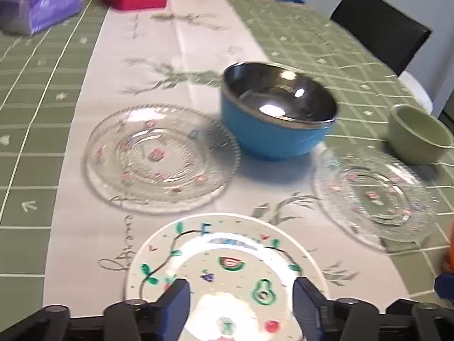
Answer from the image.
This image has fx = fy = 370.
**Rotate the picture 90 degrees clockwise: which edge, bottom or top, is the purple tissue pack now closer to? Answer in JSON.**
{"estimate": "top"}

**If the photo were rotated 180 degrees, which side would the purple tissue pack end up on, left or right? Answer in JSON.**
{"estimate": "right"}

